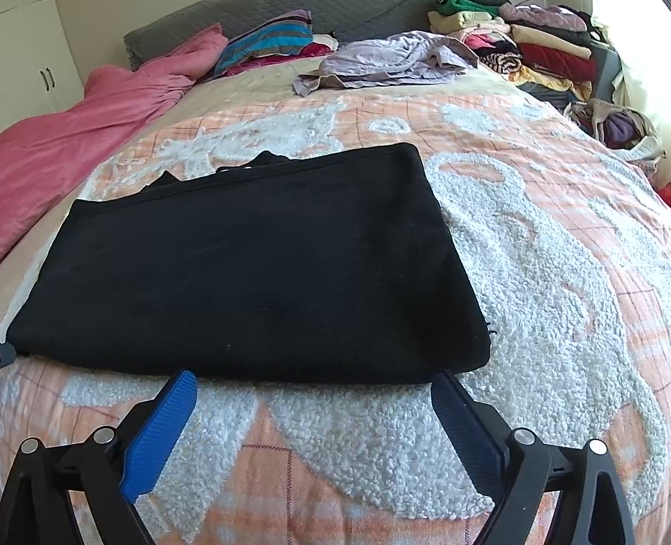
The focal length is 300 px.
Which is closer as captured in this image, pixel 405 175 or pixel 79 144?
pixel 405 175

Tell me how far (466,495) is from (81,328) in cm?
27.1

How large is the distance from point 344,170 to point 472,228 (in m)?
0.119

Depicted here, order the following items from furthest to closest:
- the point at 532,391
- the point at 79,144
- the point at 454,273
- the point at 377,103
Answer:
the point at 79,144
the point at 377,103
the point at 454,273
the point at 532,391

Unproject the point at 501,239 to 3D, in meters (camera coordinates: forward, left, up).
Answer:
(0.209, -0.129, 0.027)

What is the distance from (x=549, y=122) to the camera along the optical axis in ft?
1.312

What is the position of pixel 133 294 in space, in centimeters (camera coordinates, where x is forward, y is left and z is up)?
(18.4, 14.6, -1.4)

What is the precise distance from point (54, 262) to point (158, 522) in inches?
11.91

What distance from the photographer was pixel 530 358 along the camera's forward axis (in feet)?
0.442

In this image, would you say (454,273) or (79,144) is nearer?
(454,273)

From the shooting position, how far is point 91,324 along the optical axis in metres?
0.168

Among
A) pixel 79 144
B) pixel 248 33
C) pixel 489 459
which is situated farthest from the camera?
pixel 248 33

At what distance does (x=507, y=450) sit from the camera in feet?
0.204

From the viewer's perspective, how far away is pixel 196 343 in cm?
15.5

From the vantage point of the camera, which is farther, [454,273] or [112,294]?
[112,294]

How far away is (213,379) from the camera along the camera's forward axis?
0.484ft

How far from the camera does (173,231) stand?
0.774ft

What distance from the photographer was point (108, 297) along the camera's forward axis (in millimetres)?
185

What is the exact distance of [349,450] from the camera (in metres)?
0.121

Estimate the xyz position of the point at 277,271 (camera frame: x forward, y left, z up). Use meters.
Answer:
(0.191, 0.037, 0.001)

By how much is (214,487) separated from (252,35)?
191.1 cm

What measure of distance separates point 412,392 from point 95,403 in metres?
0.201

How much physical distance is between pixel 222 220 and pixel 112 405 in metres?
0.168
